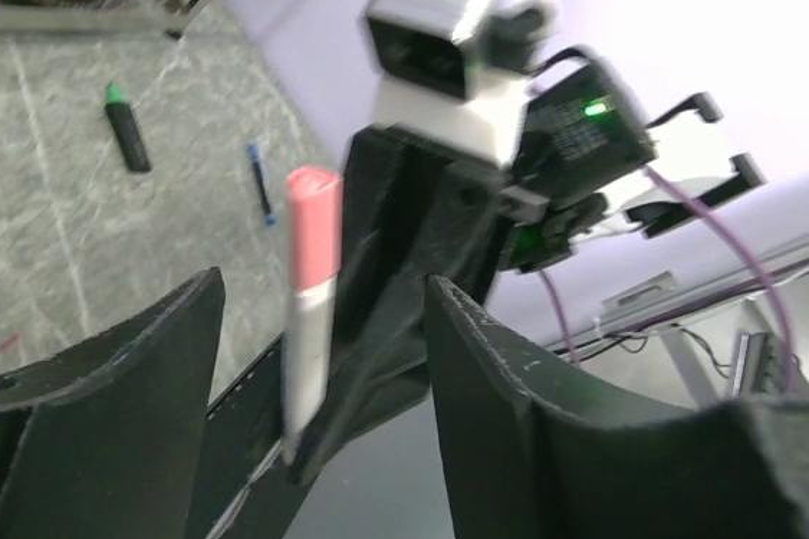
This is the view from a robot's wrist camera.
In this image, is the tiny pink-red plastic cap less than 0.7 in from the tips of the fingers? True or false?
False.
